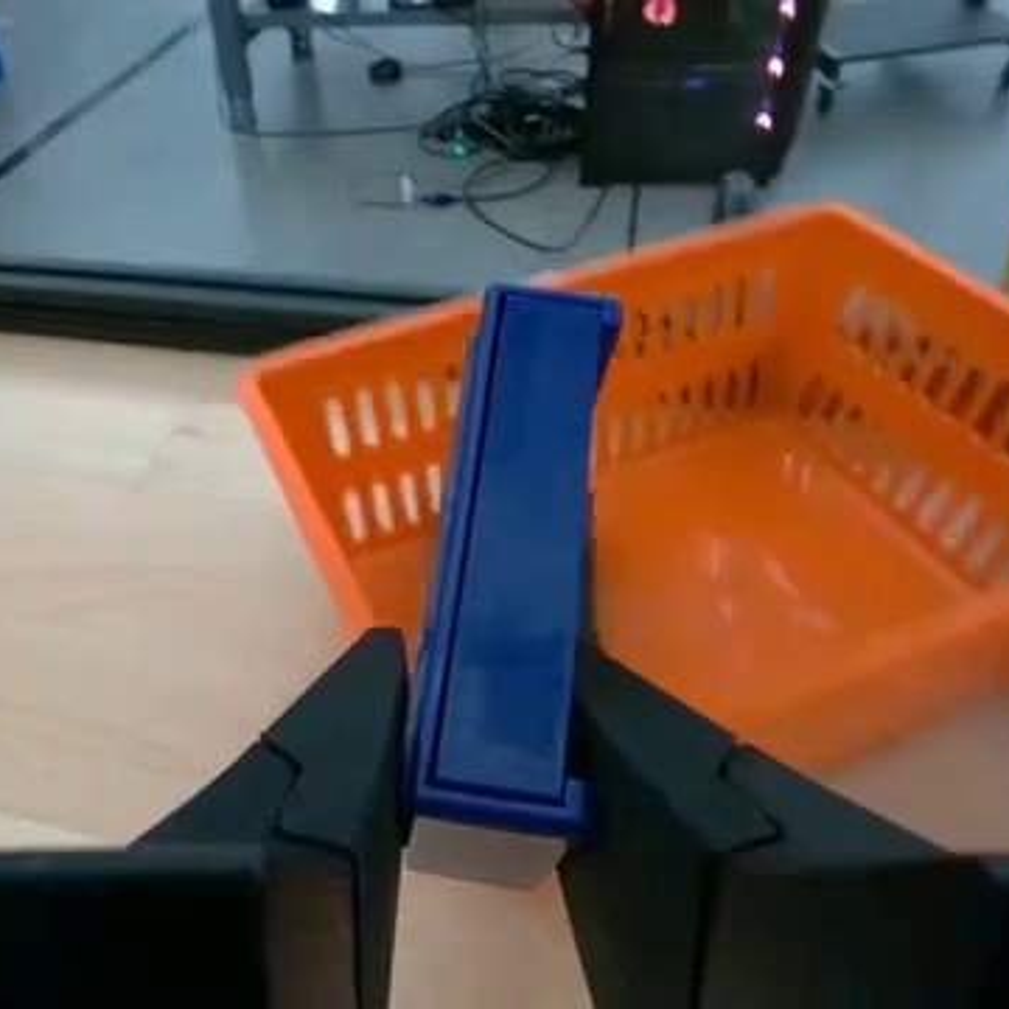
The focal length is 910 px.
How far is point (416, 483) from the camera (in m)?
0.216
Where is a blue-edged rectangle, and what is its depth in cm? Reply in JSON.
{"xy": [505, 598], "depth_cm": 9.2}
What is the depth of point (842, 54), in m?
2.381
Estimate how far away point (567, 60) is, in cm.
268.8
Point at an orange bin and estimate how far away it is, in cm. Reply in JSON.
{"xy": [898, 477], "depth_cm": 21.5}
